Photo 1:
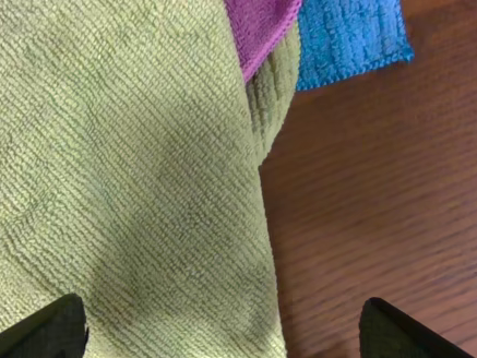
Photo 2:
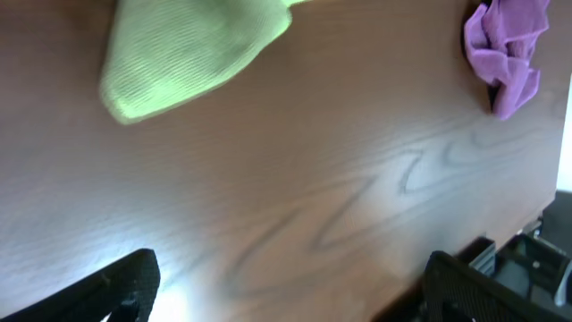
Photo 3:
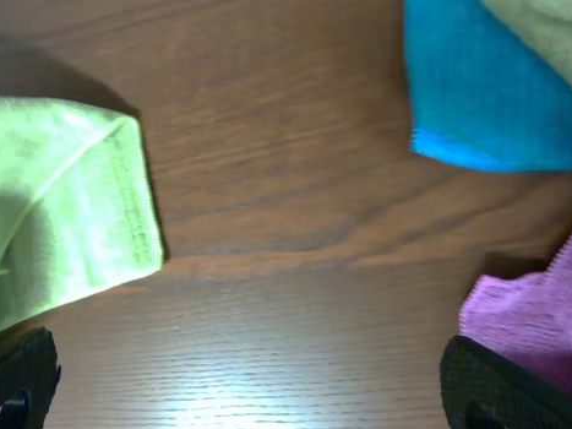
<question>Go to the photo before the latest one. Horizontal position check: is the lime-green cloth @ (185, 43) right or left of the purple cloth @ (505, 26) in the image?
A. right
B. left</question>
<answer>B</answer>
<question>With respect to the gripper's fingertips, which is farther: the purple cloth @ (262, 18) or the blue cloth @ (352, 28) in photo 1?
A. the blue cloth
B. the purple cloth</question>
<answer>A</answer>
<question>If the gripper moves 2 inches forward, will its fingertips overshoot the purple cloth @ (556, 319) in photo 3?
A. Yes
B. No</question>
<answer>B</answer>
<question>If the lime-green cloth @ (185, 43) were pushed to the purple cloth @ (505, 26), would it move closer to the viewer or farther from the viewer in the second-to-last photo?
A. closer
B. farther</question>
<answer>B</answer>
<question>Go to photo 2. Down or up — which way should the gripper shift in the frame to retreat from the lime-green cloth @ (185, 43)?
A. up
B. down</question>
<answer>B</answer>
